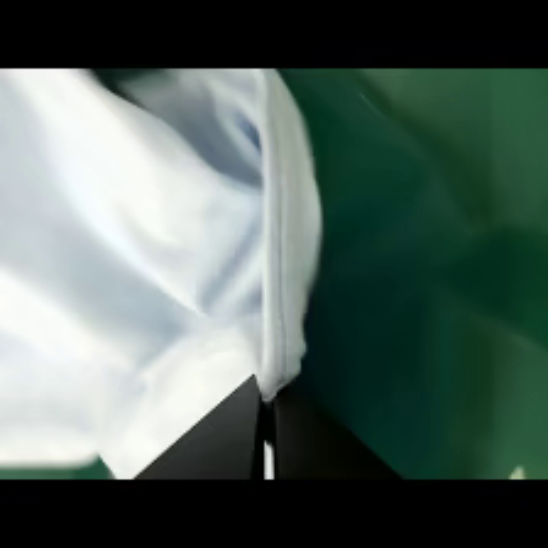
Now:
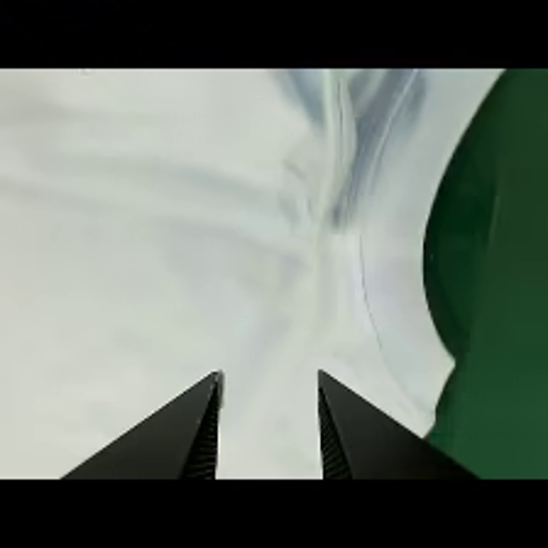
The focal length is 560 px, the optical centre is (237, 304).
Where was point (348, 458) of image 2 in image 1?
on the gripper
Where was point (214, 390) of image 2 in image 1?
on the gripper
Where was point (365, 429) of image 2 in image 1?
on the gripper
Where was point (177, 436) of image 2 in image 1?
on the gripper
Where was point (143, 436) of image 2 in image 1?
on the gripper
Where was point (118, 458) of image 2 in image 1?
on the gripper
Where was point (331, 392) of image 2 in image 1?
on the gripper
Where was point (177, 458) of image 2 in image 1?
on the gripper
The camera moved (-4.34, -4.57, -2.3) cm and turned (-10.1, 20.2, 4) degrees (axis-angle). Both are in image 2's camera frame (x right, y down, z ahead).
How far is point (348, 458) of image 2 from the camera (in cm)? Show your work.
Same point in image 1: it moves with the camera, so can't triangulate
Depth ≈ 14.0 cm
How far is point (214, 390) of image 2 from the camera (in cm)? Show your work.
Same point in image 1: it moves with the camera, so can't triangulate
Depth ≈ 15.3 cm
